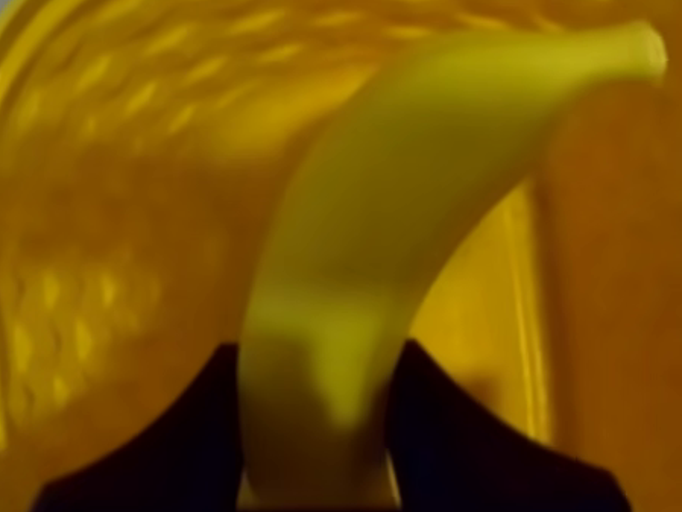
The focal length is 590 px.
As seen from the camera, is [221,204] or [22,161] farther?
[221,204]

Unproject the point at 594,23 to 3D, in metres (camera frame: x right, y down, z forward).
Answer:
(0.070, -0.063, 0.141)

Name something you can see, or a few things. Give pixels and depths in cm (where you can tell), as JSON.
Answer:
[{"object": "yellow banana", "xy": [406, 221]}, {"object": "yellow basket", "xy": [72, 266], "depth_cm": 18.2}]

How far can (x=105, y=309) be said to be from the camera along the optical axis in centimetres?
19.1

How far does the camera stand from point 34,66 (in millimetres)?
152

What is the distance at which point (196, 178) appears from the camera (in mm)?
202

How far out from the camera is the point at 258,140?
0.674 ft

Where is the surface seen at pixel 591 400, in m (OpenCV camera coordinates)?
(0.085, 0.049, 0.183)

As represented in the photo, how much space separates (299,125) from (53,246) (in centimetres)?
9.5

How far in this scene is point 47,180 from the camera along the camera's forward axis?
17.0cm

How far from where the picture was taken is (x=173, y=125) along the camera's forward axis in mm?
196

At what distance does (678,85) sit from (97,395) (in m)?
0.200

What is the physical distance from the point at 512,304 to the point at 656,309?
0.191ft

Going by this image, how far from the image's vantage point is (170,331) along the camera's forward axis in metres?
0.202

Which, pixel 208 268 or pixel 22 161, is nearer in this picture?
pixel 22 161

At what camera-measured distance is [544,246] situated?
19.6 cm

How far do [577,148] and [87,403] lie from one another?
0.597 feet
